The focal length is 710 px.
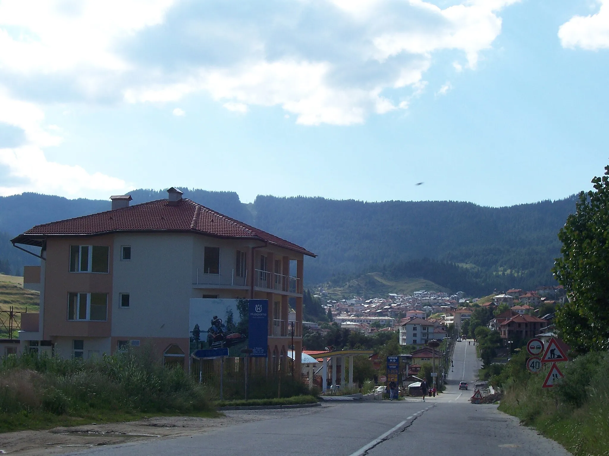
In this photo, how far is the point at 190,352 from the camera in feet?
105

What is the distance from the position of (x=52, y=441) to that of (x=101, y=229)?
26374 millimetres

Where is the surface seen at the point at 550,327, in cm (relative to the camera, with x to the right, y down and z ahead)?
(2592, 1046, 7462)

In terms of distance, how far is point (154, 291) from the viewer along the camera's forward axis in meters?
37.8

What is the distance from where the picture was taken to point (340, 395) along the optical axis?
153ft

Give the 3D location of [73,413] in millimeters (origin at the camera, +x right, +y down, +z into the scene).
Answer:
(-5482, 4402, 16797)

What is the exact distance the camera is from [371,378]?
7575 cm

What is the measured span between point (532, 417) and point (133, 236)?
24073mm

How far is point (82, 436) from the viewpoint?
45.5 feet

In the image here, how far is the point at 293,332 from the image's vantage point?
1565 inches

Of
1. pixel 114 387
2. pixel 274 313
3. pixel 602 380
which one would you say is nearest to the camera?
pixel 602 380

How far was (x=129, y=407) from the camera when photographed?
19094mm

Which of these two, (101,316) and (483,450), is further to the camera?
(101,316)

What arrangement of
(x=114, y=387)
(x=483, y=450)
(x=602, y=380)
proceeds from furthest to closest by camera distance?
(x=114, y=387) → (x=602, y=380) → (x=483, y=450)

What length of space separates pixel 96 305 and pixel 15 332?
13.8 m

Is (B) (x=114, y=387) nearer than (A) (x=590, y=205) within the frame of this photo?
Yes

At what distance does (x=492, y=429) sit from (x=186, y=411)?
8773 mm

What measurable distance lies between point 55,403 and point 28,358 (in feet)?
12.6

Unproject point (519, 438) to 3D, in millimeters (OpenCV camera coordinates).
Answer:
(5063, 4951, 16625)

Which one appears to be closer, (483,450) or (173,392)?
(483,450)

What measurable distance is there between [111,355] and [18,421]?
8.42 meters

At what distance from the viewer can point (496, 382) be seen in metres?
63.7

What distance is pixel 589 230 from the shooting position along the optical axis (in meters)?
20.6
